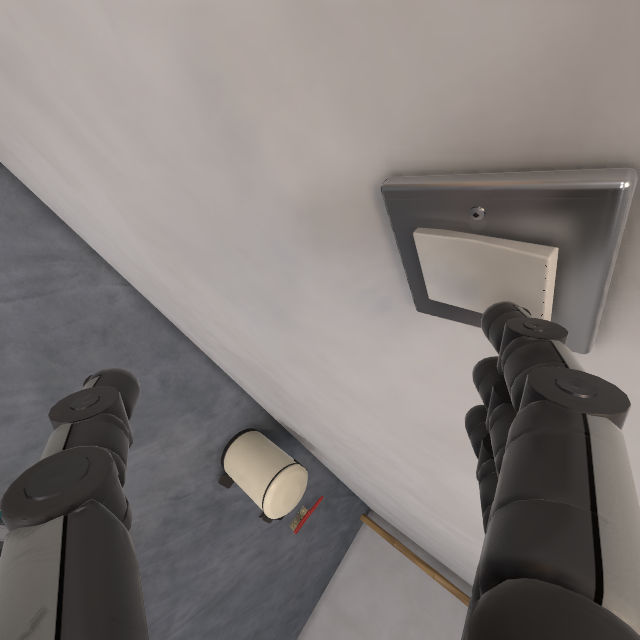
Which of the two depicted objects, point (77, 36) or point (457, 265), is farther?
point (77, 36)

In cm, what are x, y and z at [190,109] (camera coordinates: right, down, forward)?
(-7.9, -12.8, 20.3)

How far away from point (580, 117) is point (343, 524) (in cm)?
315.7

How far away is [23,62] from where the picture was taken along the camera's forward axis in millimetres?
302

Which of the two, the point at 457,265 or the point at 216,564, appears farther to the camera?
the point at 216,564

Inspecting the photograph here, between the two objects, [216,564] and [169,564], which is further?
[216,564]

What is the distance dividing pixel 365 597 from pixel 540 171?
341.2cm

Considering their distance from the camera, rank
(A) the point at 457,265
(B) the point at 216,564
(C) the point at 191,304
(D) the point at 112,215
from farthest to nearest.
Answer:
(B) the point at 216,564
(C) the point at 191,304
(D) the point at 112,215
(A) the point at 457,265

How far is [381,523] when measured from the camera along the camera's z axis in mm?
2944

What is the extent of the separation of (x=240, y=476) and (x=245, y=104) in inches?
63.27

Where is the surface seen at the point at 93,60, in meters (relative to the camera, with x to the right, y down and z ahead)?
(-0.155, -0.178, 0.228)

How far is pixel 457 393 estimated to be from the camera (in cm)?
27.1

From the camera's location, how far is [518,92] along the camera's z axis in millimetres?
100

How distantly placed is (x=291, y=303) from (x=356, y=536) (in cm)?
326.7

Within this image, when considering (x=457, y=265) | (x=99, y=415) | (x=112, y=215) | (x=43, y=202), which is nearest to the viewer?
(x=99, y=415)

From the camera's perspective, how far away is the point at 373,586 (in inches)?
105.40

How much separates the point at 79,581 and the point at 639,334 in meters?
0.191

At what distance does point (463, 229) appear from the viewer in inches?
5.39

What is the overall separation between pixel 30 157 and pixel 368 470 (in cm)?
108.4

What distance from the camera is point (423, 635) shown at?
238.3 centimetres

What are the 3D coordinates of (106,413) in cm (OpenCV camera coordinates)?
(-6.7, 2.9, 10.4)

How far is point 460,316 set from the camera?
0.591ft

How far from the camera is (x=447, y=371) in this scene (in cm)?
25.4
